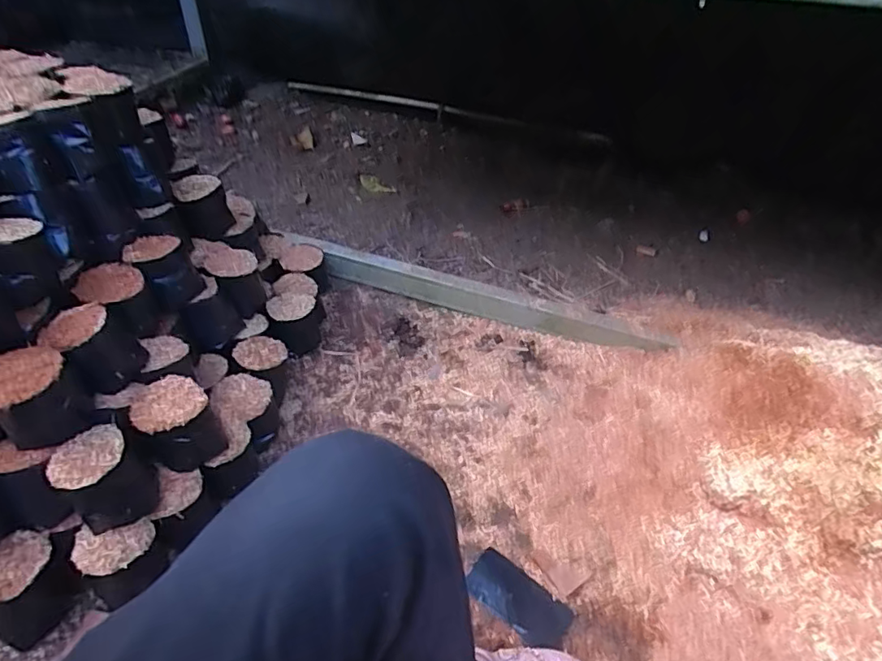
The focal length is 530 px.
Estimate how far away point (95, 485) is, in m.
0.639
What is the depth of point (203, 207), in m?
1.006
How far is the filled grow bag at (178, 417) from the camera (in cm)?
75.7
